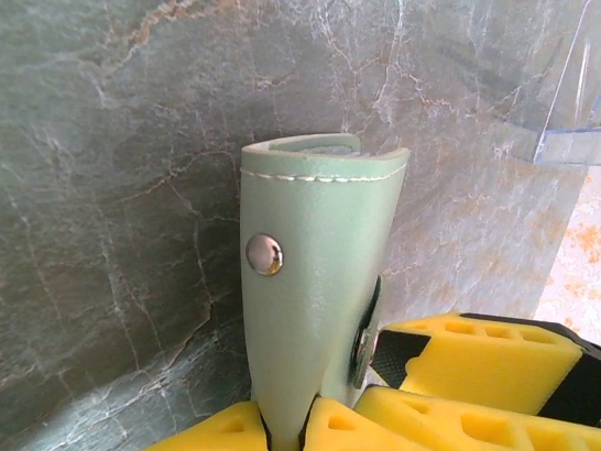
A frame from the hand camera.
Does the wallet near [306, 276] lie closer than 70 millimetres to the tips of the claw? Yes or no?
yes
